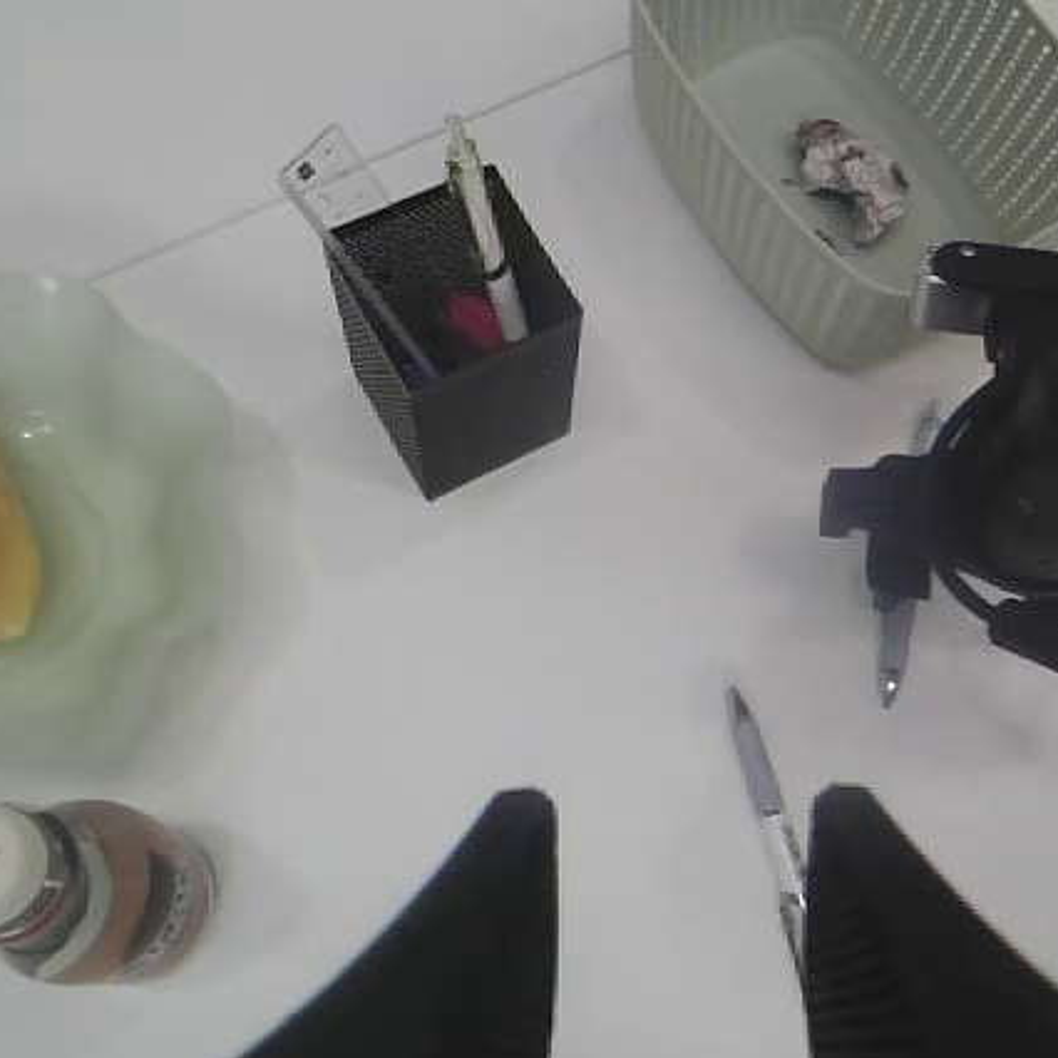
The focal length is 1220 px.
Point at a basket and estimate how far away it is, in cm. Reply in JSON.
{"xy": [959, 75], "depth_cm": 58.7}
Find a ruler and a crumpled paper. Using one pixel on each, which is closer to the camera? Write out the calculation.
Ruler: at (336, 197), depth ~ 43.7 cm
Crumpled paper: at (850, 172), depth ~ 57.9 cm
Compare the depths: 43.7 < 57.9
Closer: ruler
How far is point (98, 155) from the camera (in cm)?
57.1
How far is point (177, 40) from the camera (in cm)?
59.6
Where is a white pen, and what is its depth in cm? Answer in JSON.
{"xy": [480, 224], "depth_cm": 46.2}
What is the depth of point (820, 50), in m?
0.629
